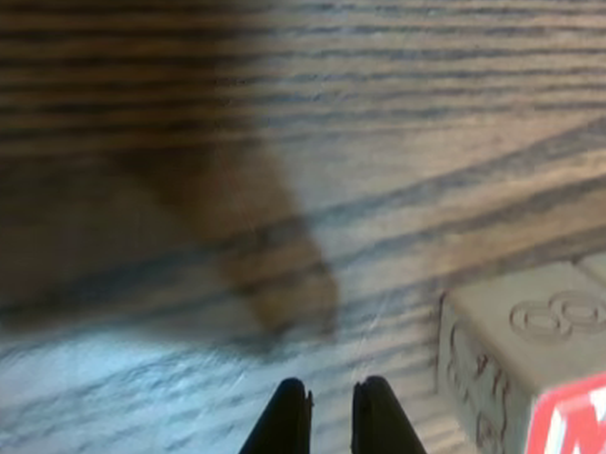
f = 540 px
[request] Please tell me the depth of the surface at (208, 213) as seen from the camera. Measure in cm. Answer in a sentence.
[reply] In camera coordinates, the surface at (208, 213) has a depth of 8.8 cm.
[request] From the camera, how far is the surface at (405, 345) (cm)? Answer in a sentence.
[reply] As far as I can tell, the surface at (405, 345) is 11.3 cm from the camera.
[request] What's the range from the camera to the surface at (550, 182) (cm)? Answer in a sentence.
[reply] Seen from the camera, the surface at (550, 182) lies at a depth of 10.3 cm.
